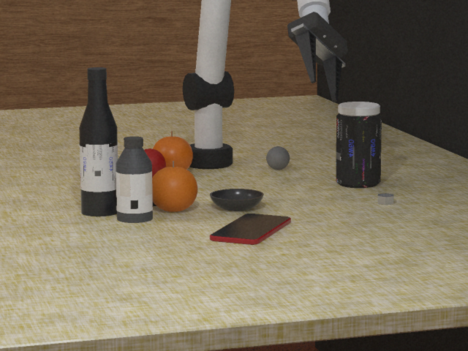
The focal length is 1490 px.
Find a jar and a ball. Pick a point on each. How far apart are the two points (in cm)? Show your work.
Jar: at (358, 145), depth ≈ 253.6 cm
Ball: at (278, 158), depth ≈ 269.2 cm
Difference across the image ≈ 13.3 cm
Depth difference = 269.2 - 253.6 = 15.6 cm
Straight-line distance = √(difference across the image² + depth difference²) = √(13.3² + 15.6²) = 20.5 cm
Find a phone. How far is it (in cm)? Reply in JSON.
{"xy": [250, 229], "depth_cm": 223.4}
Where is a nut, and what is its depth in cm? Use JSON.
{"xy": [385, 199], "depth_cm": 242.6}
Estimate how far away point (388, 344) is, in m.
3.268
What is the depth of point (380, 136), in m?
2.558
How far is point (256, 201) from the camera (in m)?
2.377
